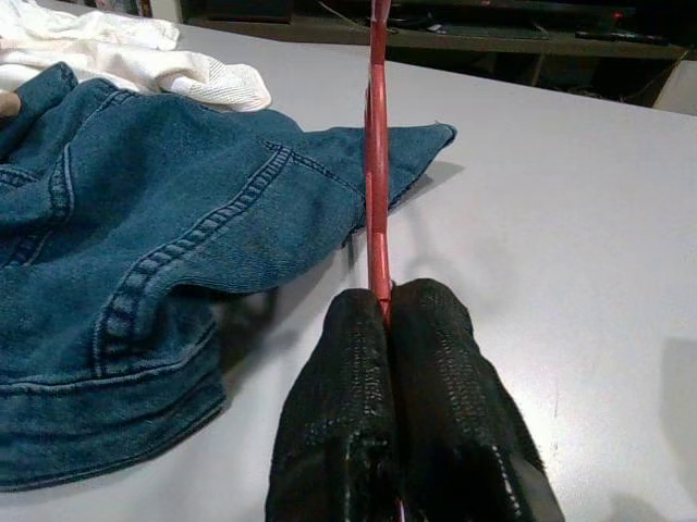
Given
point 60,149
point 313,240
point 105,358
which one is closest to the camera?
point 105,358

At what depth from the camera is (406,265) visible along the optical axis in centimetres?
25.7

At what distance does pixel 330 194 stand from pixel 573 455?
0.174 meters

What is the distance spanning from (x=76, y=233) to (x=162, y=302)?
0.091 m

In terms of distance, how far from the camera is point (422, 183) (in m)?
0.343

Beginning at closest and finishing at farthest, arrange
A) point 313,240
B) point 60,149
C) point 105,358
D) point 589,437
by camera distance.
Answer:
1. point 105,358
2. point 589,437
3. point 313,240
4. point 60,149

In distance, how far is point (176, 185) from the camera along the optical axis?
0.708ft

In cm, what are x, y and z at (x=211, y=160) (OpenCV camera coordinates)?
(-7.5, -5.3, 23.4)

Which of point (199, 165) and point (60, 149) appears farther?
point (60, 149)

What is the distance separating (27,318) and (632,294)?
0.296 meters

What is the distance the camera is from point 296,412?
6.5cm

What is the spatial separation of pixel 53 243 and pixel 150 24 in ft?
1.887

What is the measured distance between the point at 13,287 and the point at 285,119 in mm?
259

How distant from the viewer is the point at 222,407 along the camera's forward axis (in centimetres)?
17.4

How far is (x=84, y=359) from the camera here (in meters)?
0.146

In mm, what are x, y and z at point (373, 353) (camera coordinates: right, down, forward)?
(3, 15, 69)

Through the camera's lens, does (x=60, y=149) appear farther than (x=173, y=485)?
Yes

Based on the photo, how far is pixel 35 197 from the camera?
201 mm

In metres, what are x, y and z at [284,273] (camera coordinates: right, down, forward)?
(-0.030, 0.007, 0.201)

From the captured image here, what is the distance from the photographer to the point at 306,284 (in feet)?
0.780

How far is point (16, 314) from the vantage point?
0.514 ft

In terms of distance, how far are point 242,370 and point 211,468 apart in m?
0.043
